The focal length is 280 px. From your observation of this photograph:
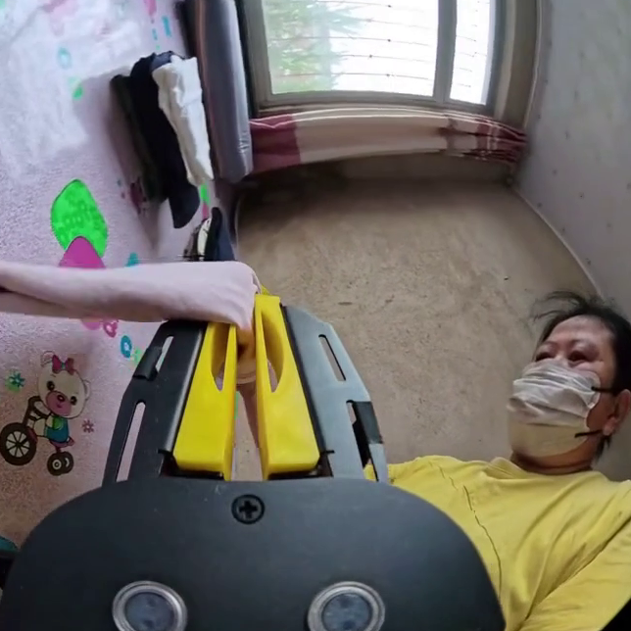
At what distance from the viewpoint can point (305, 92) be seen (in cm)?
141.9

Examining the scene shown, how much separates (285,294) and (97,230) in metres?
0.897

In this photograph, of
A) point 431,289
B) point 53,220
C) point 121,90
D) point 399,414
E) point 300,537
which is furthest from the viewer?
point 431,289

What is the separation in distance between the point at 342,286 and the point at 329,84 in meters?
1.395

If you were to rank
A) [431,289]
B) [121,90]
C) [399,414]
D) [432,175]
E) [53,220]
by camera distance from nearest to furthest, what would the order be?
[53,220]
[121,90]
[399,414]
[431,289]
[432,175]

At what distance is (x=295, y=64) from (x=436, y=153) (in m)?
1.111

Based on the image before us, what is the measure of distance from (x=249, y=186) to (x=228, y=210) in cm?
46.5

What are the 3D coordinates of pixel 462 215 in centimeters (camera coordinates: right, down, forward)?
(98.7, -62.5, 162.6)

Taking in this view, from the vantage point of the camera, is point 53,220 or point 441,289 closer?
point 53,220

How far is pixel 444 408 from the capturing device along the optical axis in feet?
3.216

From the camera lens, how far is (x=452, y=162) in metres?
1.764

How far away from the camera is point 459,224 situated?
1.568 metres

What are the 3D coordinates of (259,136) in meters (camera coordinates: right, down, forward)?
(-0.274, -0.987, 1.304)

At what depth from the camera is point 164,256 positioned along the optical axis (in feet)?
2.097

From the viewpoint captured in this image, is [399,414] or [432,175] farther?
[432,175]

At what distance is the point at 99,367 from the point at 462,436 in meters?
1.130

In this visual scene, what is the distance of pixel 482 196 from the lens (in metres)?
1.778

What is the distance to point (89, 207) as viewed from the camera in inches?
12.91

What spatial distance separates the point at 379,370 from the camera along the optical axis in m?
1.060

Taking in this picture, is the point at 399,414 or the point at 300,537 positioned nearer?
the point at 300,537

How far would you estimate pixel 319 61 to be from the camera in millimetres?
1319

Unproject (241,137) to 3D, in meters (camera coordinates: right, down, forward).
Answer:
(-0.319, -0.843, 1.104)

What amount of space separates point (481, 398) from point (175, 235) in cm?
125.4
